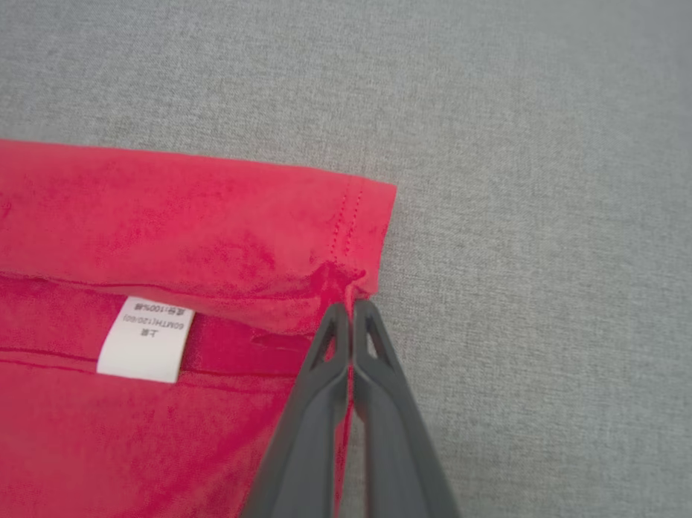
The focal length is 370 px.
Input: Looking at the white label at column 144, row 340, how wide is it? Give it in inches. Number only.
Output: 1.0
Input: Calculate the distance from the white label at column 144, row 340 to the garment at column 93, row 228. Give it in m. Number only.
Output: 0.042
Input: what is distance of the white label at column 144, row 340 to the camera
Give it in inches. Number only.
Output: 4.7
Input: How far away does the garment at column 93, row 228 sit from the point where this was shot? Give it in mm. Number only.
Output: 124
